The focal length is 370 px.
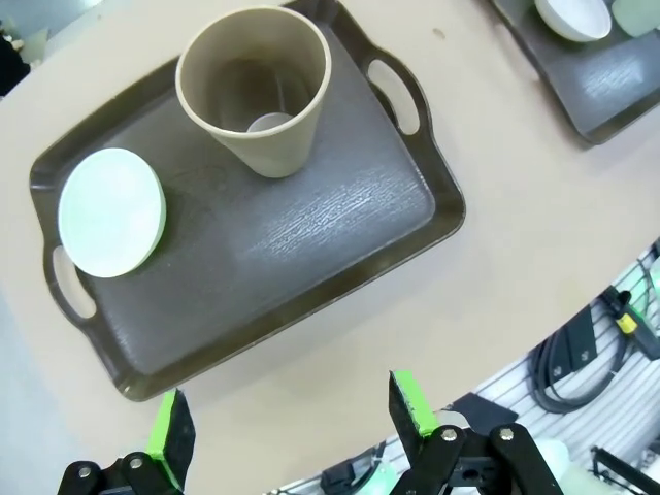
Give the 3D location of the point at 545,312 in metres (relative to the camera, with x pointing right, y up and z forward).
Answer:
(0.246, -0.064, 0.360)

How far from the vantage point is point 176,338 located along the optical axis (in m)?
0.349

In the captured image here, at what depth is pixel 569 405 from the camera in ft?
1.630

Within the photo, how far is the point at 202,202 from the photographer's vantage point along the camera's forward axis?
34.8 centimetres

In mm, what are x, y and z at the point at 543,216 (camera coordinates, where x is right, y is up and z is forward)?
(243, 43, 359)

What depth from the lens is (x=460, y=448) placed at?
88 mm

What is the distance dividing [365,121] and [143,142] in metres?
0.228

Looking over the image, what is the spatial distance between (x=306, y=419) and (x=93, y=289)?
26.2 cm

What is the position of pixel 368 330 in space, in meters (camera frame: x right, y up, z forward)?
(0.045, -0.073, 0.356)

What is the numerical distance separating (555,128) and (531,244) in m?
0.144

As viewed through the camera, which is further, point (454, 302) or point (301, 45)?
point (454, 302)

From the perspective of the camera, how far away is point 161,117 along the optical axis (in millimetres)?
346

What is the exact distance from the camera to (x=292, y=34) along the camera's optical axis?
205 millimetres

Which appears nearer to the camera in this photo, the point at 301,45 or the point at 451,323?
the point at 301,45

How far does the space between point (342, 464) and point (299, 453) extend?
156mm

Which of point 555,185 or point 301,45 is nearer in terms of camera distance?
point 301,45

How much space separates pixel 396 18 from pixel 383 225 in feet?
0.778

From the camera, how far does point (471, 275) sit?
0.358m

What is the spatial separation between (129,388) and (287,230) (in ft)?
0.751

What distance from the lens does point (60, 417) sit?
352 mm

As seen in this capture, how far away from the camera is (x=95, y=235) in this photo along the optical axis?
307 mm
